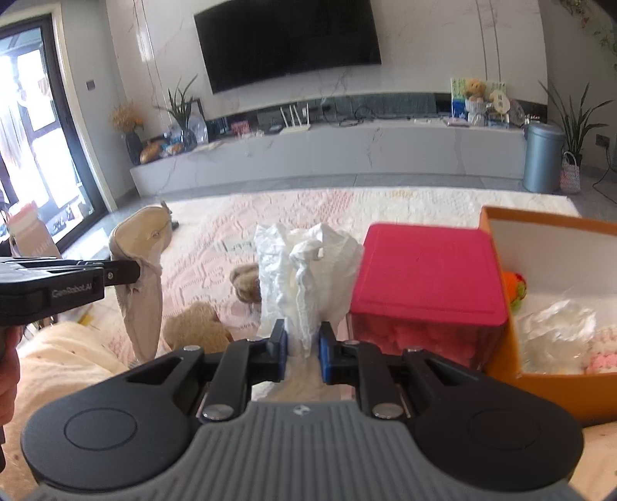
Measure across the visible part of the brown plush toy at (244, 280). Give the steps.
Actual size ≈ 4.8 cm
Edge pixels: (243, 265), (246, 303)
Size in pixels = sqrt((246 - 243)^2 + (303 - 265)^2) = 38 px
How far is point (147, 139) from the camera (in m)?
2.244
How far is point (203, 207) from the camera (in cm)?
70.5
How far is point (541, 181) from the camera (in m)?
1.184
